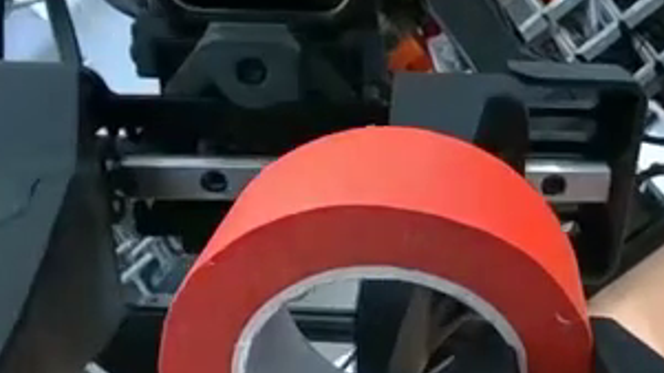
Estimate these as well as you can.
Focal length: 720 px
Operator: How long would a straight line from point (620, 193) to point (270, 217) be (cm)? Digits only.
Robot: 10.7
Operator: I want to know how far point (276, 327) is from the camera. Report lengths in cm. Digits only.
Robot: 11.3
Operator: Estimate how far from the lens point (620, 193) is. Report lengths in cm. Digits only.
Robot: 16.5
Operator: Assess if point (201, 299) is at a larger distance from the camera than point (620, 199). Return a boolean.
Robot: false
Operator: how far is point (276, 327) from point (201, 299) in real life
Report lengths in cm. Digits only.
Robot: 2.0
Operator: For point (54, 343) and point (369, 254), whose distance to the camera is larger?
Robot: point (54, 343)
Operator: Guess how far point (270, 217) is from the lens. Report lengths in cm. Digits only.
Robot: 9.1
